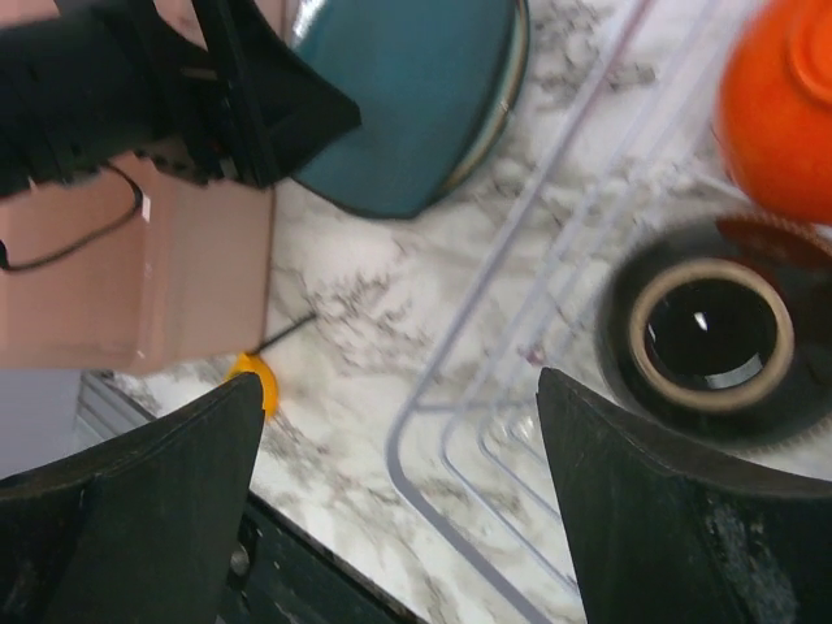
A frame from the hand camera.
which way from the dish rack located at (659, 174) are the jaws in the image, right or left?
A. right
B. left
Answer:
B.
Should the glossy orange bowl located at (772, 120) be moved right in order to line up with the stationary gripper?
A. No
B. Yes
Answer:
A.
